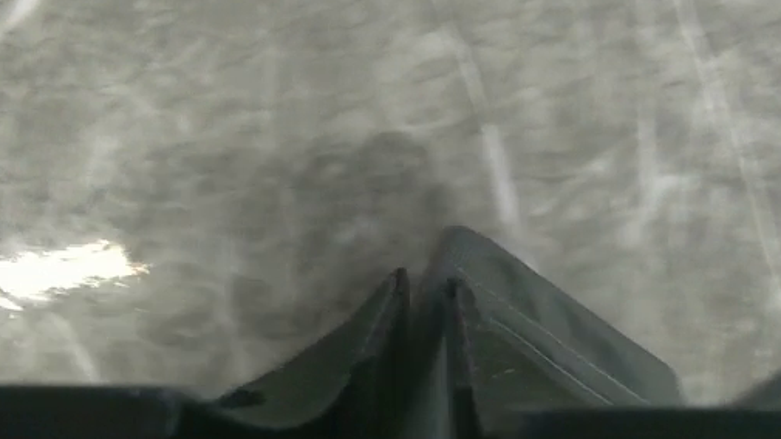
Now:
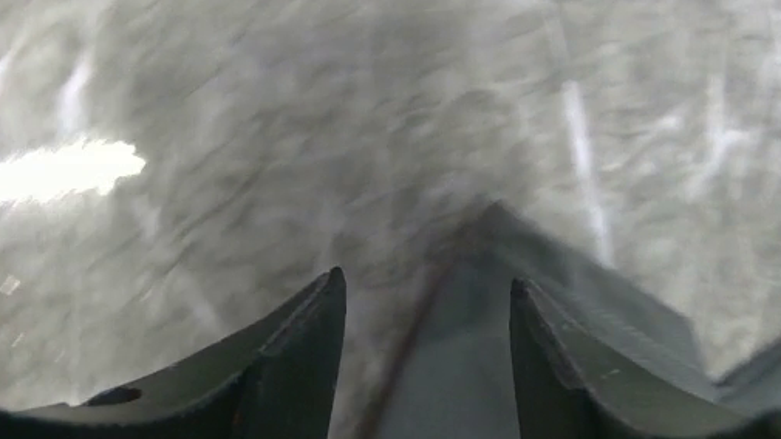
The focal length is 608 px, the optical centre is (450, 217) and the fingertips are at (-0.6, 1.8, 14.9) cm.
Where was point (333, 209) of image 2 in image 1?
[232, 252]
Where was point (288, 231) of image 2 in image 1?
[182, 275]
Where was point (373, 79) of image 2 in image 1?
[277, 120]
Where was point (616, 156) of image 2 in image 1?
[543, 201]
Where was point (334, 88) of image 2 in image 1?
[235, 129]
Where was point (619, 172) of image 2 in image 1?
[547, 217]
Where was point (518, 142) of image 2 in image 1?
[436, 185]
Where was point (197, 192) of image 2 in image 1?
[82, 234]
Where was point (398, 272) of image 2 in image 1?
[306, 321]
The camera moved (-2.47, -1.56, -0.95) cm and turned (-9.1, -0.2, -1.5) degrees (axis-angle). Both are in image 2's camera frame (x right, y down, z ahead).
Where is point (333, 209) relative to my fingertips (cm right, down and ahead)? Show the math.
Match in image 1: (232, 252)
Lens distortion: small
With the camera's turn undone = (232, 252) rotated by (9.1, 0.2, 1.5) degrees = (234, 149)
Parallax in x = 234 - 333 = -99 px
Pixels from centre = 234 - 450 = -216 px
Depth = (focal length * move right - pixels from centre * move ahead) / parallax = (608 * (-2.47) - (-216) * (-0.95)) / (-99) = (-1501.76 - 205.2) / (-99) = -1706.96 / (-99) = 17.2 cm
Right of the camera = (x - centre x) * depth / focal length = (333 - 450) * 17.2 / 608 = -3.3 cm
Down from the camera = (y - centre y) * depth / focal length = (209 - 217) * 17.2 / 608 = -0.2 cm
Offset = (right, down, depth) - fingertips = (-3.3, -0.2, 17.2) - (-0.6, 1.8, 14.9) = (-2.7, -2.0, 2.3) cm
Between the fingers? no
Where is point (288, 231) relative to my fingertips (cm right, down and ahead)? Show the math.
Match in image 1: (182, 275)
Lens distortion: small
With the camera's turn undone = (182, 275) rotated by (9.1, 0.2, 1.5) degrees = (185, 171)
Parallax in x = 185 - 288 = -103 px
Pixels from centre = 185 - 450 = -265 px
Depth = (focal length * move right - pixels from centre * move ahead) / parallax = (608 * (-2.47) - (-265) * (-0.95)) / (-103) = (-1501.76 - 251.75) / (-103) = -1753.51 / (-103) = 17.0 cm
Right of the camera = (x - centre x) * depth / focal length = (288 - 450) * 17.0 / 608 = -4.5 cm
Down from the camera = (y - centre y) * depth / focal length = (231 - 217) * 17.0 / 608 = 0.4 cm
Offset = (right, down, depth) - fingertips = (-4.5, 0.4, 17.0) - (-0.6, 1.8, 14.9) = (-3.9, -1.4, 2.1) cm
Between the fingers? no
